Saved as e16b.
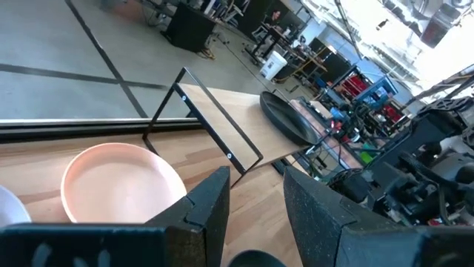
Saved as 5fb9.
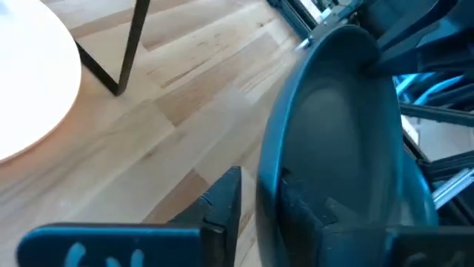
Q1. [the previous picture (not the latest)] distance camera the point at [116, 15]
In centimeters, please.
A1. 304

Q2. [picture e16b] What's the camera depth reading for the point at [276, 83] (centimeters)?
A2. 469

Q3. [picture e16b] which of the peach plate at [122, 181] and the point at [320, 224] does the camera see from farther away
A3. peach plate at [122, 181]

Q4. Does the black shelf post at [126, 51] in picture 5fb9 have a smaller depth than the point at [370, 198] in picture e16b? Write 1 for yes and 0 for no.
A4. 1

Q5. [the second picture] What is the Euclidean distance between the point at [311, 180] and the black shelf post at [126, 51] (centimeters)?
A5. 17

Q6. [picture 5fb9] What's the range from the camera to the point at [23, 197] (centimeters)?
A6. 18

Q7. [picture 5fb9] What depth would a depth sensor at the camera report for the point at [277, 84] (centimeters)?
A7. 41

